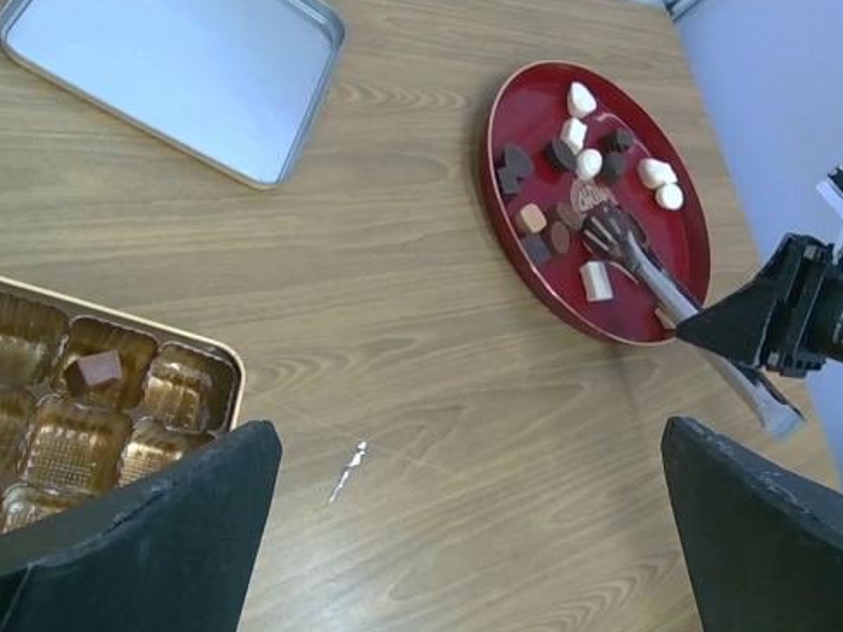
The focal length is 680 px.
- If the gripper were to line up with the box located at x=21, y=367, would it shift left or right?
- left
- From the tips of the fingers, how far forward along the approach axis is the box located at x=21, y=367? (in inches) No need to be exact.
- 5 inches
